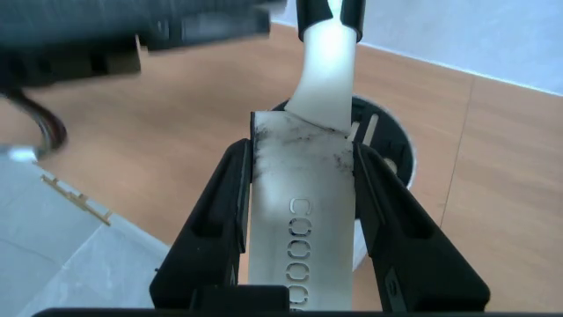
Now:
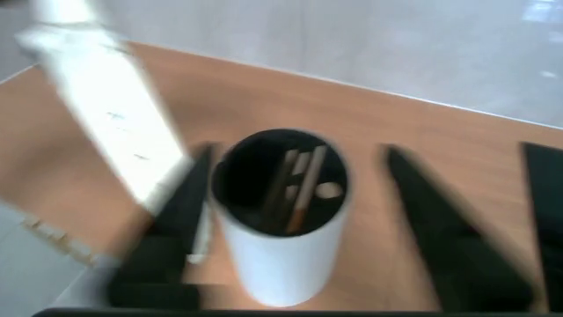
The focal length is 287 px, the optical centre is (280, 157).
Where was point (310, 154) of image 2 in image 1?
[363, 123]
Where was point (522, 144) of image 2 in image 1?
out of view
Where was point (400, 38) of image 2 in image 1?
out of view
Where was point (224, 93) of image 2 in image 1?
[250, 54]
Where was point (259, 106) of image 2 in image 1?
[287, 70]
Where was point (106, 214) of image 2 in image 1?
[125, 175]
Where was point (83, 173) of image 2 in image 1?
[101, 131]
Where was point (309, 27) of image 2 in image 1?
out of view
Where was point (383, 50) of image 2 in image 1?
[434, 12]
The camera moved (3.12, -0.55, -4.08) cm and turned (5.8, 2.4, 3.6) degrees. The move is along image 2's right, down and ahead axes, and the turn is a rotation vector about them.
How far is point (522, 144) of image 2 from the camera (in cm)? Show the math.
In image 1: out of view, so can't triangulate
Depth ≈ 54.8 cm
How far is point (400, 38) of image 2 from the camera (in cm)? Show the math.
In image 1: out of view, so can't triangulate
Depth ≈ 61.8 cm
